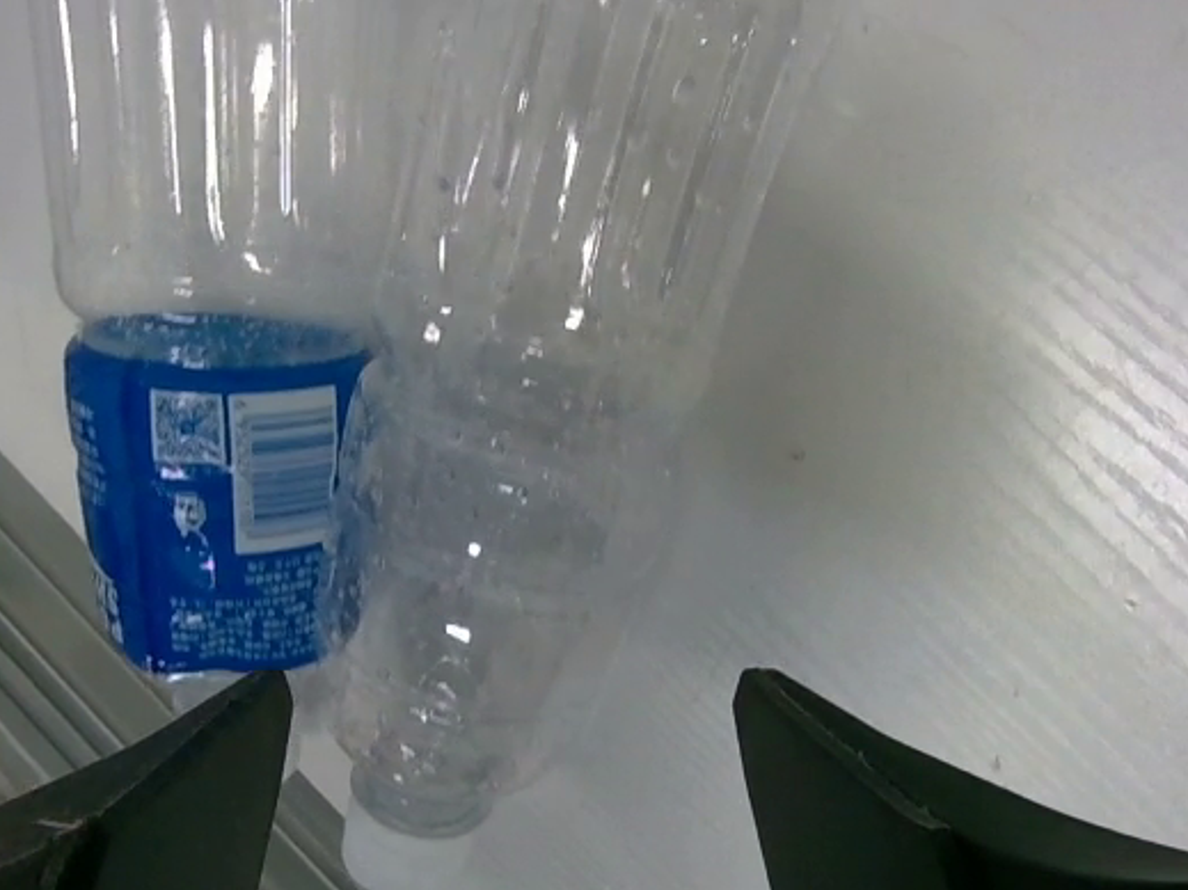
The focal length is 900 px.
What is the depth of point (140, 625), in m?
0.19
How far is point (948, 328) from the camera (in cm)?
16.7
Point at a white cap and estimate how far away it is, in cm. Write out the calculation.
Position in the image: (401, 868)
Edges: (343, 841), (455, 874)
Span in the image = √((455 - 343)² + (874 - 841)²) = 117 px
True span ≈ 2.6 cm
Depth = focal length · true span / span in the image = 900 · 2.6 / 117 = 20.0 cm
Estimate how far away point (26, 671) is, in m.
0.32
